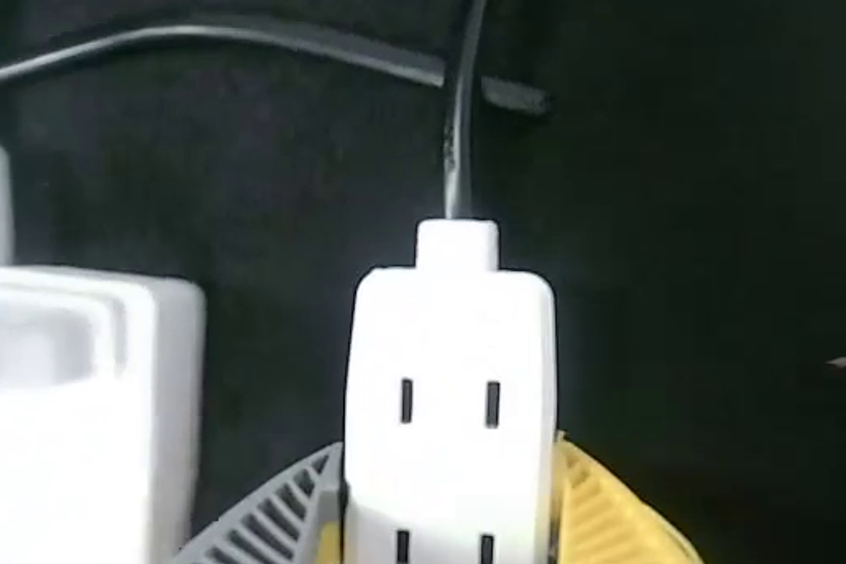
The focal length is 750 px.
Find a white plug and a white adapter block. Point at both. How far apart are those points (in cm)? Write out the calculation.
White plug: pixel (452, 359), depth ≈ 10.2 cm
White adapter block: pixel (84, 462), depth ≈ 11.2 cm
Gap across the image ≈ 5.7 cm
Depth gap = 11.2 - 10.2 = 1.0 cm
Straight-line distance = √(gap across the image² + depth gap²) = √(5.7² + 1.0²) = 5.8 cm
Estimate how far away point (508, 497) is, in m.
0.102
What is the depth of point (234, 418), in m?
0.128
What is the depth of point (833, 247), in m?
0.115
